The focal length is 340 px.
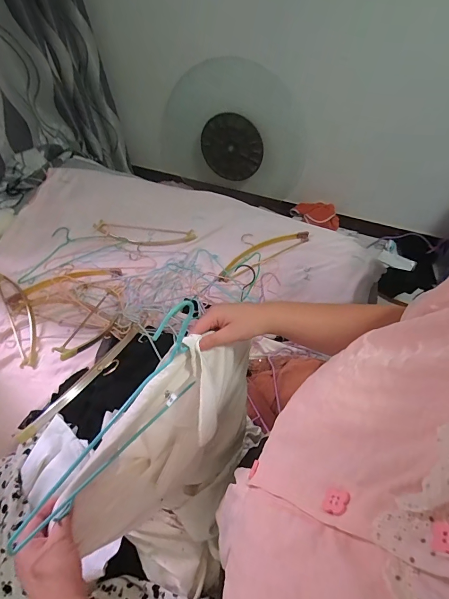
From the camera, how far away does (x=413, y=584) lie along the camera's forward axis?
0.501 feet

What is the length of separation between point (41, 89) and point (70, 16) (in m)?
0.27

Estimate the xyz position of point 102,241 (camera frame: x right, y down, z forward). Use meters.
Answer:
(-0.423, -0.200, 1.179)

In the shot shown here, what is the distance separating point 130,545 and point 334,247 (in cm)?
98.6

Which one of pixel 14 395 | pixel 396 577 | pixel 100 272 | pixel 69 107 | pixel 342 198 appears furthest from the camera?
pixel 342 198

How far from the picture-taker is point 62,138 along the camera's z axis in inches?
57.88

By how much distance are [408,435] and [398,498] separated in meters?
0.04

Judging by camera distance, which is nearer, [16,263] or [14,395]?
[14,395]

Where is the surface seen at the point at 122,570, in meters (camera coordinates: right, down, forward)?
(-0.183, 0.486, 0.602)

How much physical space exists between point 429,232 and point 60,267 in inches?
64.68

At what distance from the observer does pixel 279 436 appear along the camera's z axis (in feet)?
0.88

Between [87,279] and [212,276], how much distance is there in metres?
0.42

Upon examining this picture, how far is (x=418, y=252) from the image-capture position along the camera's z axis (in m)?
1.59

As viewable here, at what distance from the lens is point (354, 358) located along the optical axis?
27.0cm

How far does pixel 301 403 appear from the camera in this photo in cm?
27.0

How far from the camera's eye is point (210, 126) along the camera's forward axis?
152.4 cm

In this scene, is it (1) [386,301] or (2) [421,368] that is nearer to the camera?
(2) [421,368]

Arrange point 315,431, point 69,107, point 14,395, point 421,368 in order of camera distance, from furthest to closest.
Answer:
1. point 69,107
2. point 14,395
3. point 315,431
4. point 421,368

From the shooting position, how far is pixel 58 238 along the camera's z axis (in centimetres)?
122.5

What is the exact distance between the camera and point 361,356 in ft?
0.88

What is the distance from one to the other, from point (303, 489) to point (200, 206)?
113.2 cm

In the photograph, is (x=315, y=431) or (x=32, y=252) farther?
(x=32, y=252)

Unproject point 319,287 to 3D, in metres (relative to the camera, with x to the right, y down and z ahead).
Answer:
(0.309, -0.037, 1.093)
